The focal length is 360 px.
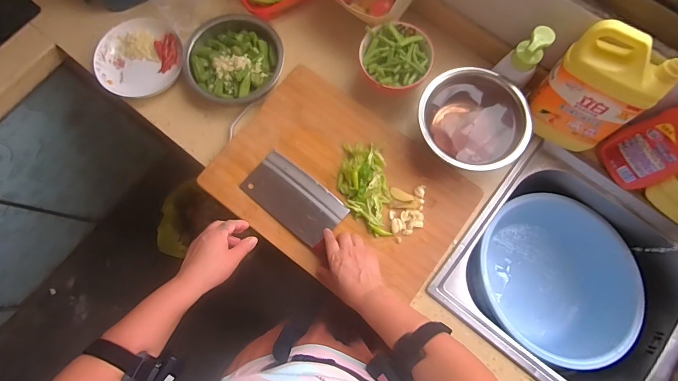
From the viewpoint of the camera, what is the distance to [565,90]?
579mm

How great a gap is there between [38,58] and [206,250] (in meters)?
0.665

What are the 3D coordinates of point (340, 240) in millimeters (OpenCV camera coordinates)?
(3, 82, 586)

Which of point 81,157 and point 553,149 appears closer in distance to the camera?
point 553,149

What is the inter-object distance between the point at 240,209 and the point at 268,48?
333 millimetres

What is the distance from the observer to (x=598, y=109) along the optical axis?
1.869ft

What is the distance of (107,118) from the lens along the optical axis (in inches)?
43.52

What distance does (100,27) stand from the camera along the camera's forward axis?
2.624ft

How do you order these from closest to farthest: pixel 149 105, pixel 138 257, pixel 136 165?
pixel 149 105 → pixel 136 165 → pixel 138 257

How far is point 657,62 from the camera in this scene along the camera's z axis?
20.60 inches

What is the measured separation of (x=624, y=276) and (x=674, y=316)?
9.2cm

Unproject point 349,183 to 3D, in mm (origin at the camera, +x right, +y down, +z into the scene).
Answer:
(19, -12, 638)

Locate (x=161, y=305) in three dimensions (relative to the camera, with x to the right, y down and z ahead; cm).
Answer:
(-22.0, 14.2, 43.9)

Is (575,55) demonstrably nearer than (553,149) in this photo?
Yes

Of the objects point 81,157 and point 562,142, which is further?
point 81,157

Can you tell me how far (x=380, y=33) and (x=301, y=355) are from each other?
22.46 inches

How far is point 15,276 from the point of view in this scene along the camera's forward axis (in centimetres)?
117.3

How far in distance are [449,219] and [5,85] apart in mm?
962

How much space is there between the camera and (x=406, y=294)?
24.59 inches

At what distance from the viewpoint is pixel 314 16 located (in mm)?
767

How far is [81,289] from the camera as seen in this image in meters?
1.413

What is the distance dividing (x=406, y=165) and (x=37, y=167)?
103.1 centimetres

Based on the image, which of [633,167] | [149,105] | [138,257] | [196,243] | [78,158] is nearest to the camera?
[196,243]
